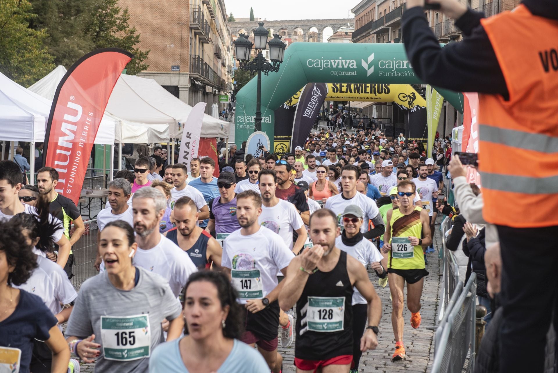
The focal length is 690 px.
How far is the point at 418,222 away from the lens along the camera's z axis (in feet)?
28.3

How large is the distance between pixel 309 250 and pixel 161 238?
4.35 ft

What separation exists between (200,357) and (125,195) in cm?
476

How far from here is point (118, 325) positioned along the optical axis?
4.10 metres

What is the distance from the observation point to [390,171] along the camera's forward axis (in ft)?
48.3

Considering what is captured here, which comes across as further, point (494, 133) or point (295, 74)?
point (295, 74)

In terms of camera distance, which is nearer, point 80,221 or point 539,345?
point 539,345

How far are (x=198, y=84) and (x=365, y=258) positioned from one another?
158ft

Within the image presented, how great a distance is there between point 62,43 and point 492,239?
1059 inches

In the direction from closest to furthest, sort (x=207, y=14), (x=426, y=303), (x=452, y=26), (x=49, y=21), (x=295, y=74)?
(x=426, y=303), (x=295, y=74), (x=49, y=21), (x=452, y=26), (x=207, y=14)

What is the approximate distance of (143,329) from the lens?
4.14 metres

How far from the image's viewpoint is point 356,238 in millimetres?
6855

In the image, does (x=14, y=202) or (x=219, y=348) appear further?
(x=14, y=202)

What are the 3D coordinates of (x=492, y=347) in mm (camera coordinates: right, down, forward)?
(868, 655, 2822)

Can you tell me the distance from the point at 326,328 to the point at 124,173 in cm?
595

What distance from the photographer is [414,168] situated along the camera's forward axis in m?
14.5

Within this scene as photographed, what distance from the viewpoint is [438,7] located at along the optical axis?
2.40 metres

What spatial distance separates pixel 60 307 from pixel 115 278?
2.92 ft

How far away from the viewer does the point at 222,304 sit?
10.4 ft

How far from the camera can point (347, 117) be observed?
209 feet

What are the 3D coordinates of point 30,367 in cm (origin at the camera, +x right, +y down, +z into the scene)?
(-154, 112, 430)

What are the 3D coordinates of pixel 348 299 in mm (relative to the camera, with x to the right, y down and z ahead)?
(507, 819, 5035)

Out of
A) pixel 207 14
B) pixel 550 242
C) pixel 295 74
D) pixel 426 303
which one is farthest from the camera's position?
pixel 207 14
